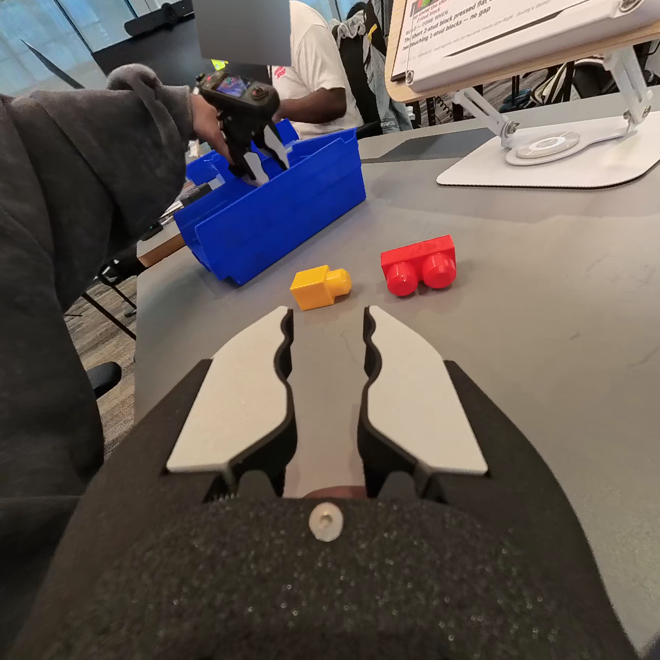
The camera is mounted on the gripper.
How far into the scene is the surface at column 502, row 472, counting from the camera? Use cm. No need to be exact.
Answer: 6 cm.
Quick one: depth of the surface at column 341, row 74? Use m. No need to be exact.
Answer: 1.10 m.
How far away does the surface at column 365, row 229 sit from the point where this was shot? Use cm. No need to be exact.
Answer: 40 cm.
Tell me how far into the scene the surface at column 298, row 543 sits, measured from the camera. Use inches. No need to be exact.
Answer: 2 in.
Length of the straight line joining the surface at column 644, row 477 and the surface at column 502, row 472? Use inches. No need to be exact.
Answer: 5 in.
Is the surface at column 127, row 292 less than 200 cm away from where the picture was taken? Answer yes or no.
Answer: No.
